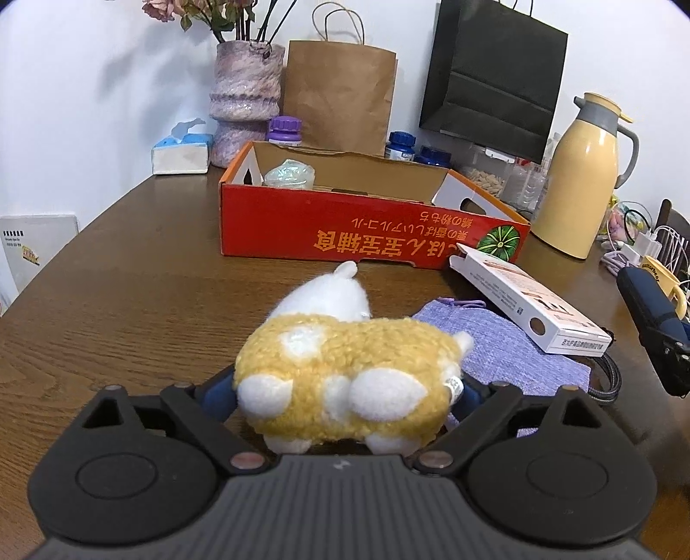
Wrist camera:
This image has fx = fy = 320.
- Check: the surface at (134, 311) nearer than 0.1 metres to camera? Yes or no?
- no
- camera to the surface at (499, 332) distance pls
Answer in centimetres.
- about 20 centimetres
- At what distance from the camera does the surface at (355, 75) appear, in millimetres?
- about 486 millimetres
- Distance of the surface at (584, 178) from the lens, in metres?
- about 0.41 metres
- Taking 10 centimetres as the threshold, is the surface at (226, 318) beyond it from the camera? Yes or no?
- yes
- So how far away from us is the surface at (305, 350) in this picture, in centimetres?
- about 11 centimetres
